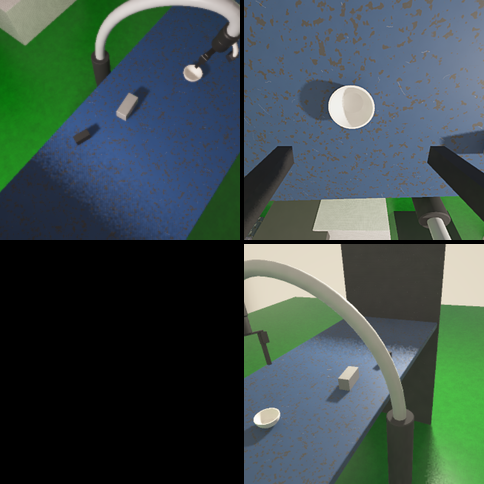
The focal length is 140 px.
How far away does the bowl at pixel x=351, y=107 sit from the point where this was shot?
Approximately 11.5 inches.

Say the depth of the point at x=280, y=207.
The camera is 68.1 inches from the point at x=280, y=207.

For this image, is the point at x=386, y=219 less than 40 inches away from the camera? True or false?
false

From this vantage point, how far off is the point at x=440, y=140?
The camera is 13.2 inches from the point at x=440, y=140.

From this vantage point, how far off is the point at x=292, y=43?
Close to 9.5 inches.

Judging from the image, how far is the point at x=440, y=140 from the bowl at pixel x=351, y=107?
About 8.3 inches.

Between the point at x=391, y=230 and the point at x=386, y=219, what's the distance?
About 37.3 inches, straight-line.

In three-dimensional space, how far apart are the point at x=271, y=225 and the point at x=419, y=47?
Around 87.9 inches.

